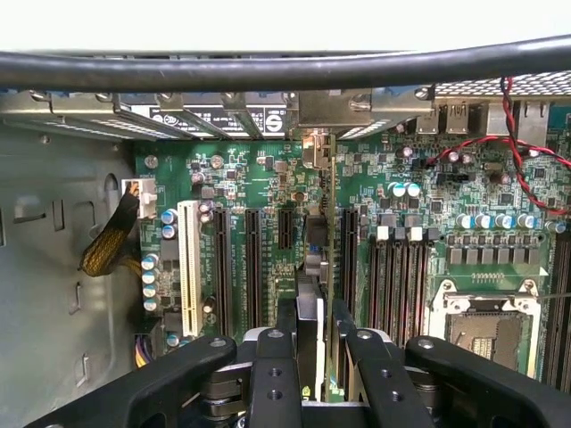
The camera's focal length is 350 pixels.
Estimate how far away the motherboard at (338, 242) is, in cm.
23.2
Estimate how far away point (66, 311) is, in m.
0.166
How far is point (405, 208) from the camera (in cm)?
22.7
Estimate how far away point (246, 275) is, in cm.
22.9
